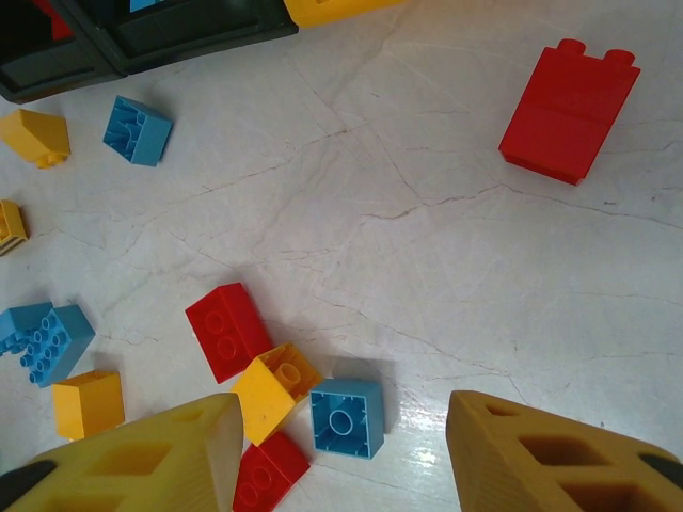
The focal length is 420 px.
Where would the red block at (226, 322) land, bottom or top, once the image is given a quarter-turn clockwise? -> top
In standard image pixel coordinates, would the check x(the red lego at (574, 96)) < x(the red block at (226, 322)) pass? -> no
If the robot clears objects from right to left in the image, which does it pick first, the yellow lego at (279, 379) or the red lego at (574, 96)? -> the red lego
